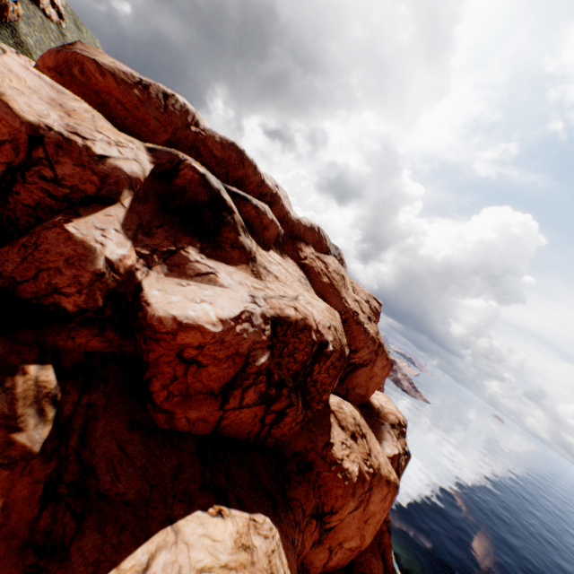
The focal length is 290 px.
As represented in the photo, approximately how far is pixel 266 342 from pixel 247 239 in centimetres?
907

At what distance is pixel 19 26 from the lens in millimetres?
44531

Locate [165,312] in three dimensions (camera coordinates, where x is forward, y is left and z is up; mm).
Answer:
(13352, 5654, -1189)

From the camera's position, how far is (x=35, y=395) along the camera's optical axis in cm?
1070

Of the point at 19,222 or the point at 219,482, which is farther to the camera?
the point at 19,222

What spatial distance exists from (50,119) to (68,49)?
13044 millimetres

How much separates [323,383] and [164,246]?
14.1 metres

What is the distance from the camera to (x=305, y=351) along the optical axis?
1828 centimetres

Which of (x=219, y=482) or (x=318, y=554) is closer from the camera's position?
(x=219, y=482)

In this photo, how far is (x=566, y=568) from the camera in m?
68.9

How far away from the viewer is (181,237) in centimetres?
1864

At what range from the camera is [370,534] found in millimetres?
26594

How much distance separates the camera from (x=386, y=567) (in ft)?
106

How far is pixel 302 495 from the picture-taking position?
18875 mm

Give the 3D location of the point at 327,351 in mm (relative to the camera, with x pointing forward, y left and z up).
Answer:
(19688, -2799, -4399)

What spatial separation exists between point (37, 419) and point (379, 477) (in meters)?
26.2

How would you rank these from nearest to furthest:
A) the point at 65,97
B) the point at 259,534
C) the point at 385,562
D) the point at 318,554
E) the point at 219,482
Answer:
the point at 259,534
the point at 219,482
the point at 65,97
the point at 318,554
the point at 385,562

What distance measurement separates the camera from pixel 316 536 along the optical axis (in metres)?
20.2

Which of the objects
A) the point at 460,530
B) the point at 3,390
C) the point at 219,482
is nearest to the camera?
the point at 3,390

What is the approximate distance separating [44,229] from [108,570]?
13576 millimetres

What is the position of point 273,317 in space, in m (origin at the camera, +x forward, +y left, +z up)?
(18.12, 0.88, -1.90)

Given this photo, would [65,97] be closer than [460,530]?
Yes

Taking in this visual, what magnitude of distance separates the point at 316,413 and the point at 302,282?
12022mm
